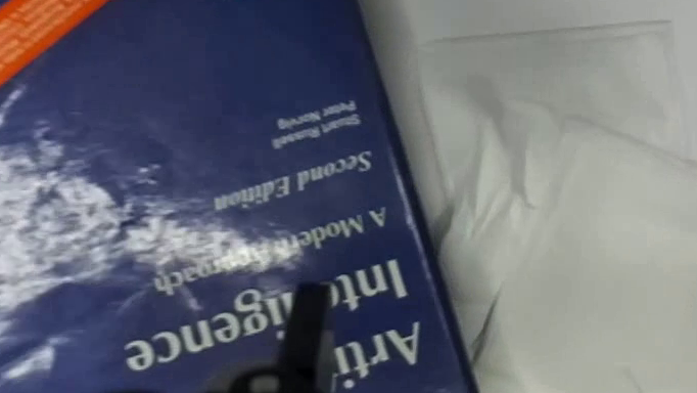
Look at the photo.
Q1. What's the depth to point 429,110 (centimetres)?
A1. 34.6

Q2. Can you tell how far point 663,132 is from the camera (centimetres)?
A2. 35.1

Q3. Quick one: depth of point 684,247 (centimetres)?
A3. 34.5

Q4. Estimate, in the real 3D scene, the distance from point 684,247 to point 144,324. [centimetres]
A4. 24.4

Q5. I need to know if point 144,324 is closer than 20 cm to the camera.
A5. no

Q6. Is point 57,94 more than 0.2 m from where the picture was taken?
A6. yes

